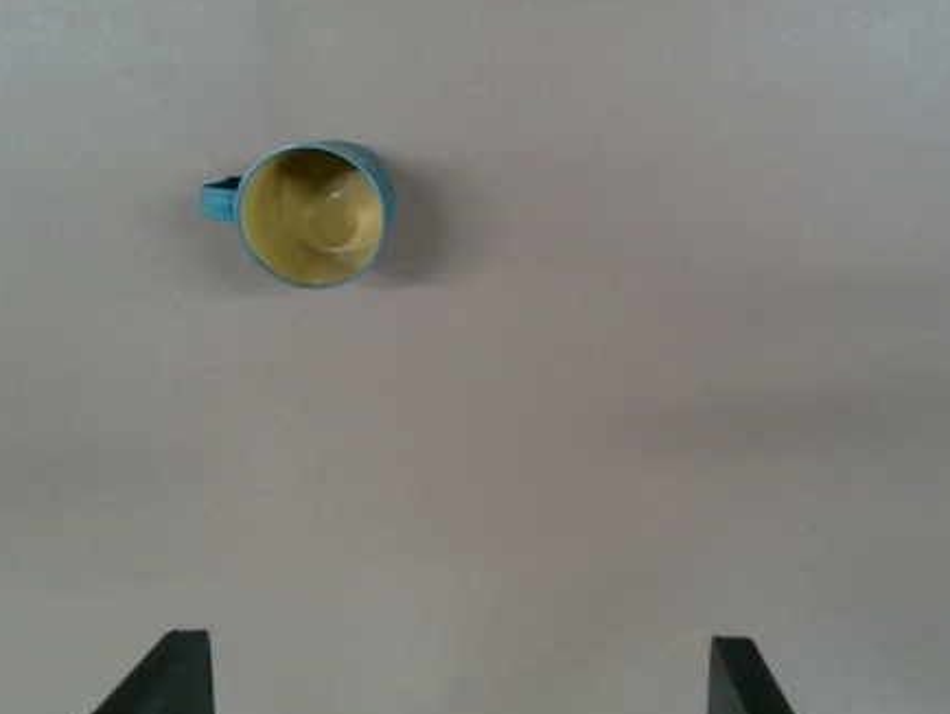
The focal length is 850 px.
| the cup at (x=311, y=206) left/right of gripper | left |
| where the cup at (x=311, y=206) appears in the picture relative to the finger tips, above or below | above |
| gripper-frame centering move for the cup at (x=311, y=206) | 13 cm to the left and 11 cm up |
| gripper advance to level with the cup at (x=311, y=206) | 41 cm |
